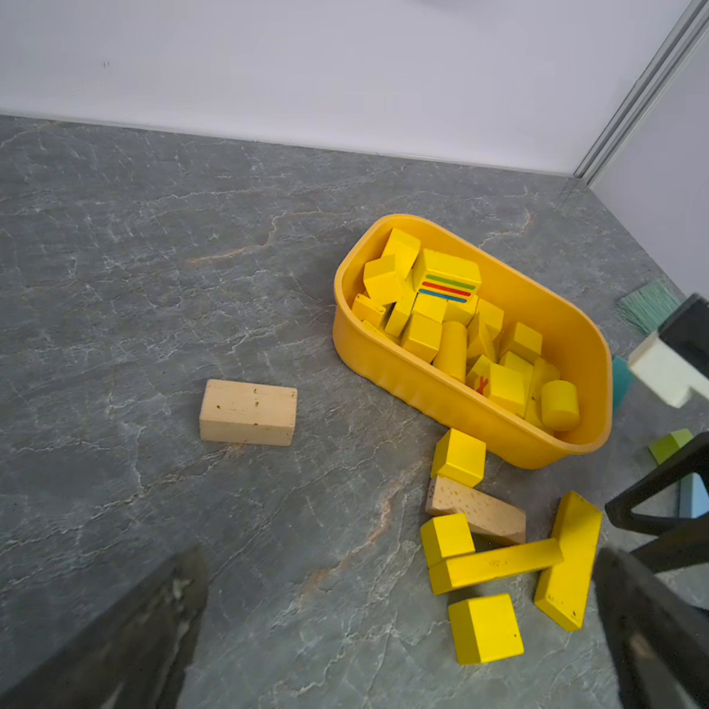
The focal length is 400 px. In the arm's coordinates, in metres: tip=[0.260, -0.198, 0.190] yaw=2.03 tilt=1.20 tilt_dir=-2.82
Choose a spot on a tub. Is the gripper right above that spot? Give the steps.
Tub: pixel (400, 374)
Going straight down, the gripper lands at: (284, 653)
Offset right in the image ≈ 0.056 m
Offset up in the image ≈ 0.162 m
Image right, in the arm's axes = (cos(yaw), sin(yaw)) = (cos(2.03), sin(2.03)) = (-0.443, 0.896)
Image up, in the arm's axes = (-sin(yaw), cos(yaw)) = (-0.896, -0.443)
Move = offset right · image right + offset up · image up = 0.056 · (-0.443, 0.896) + 0.162 · (-0.896, -0.443) = (-0.170, -0.022) m
Goal = tip + move = (0.260, -0.198) + (-0.170, -0.022) = (0.090, -0.220) m
Distance to move = √((-0.170)² + (-0.022)²) = 0.171 m
Lined up (within 0.02 m)? 0.171 ≥ 0.02, so no
